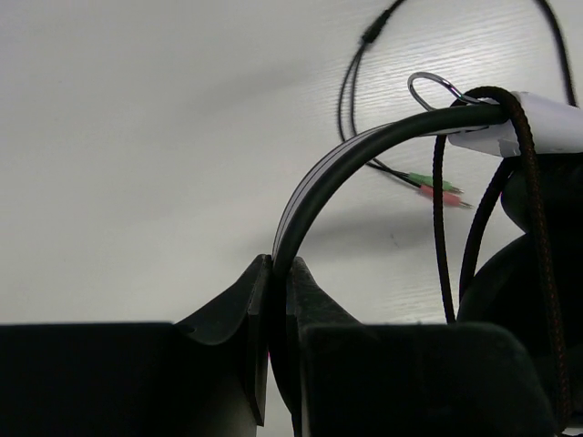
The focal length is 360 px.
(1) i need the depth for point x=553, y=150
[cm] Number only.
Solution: 13.2
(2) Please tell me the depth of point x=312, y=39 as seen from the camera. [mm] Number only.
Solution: 297
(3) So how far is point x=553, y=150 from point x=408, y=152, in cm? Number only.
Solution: 17.0
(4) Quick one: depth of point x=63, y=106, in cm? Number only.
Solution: 31.6
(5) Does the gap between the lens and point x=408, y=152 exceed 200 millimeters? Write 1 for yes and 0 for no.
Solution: 1
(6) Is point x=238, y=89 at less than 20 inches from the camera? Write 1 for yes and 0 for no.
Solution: 1
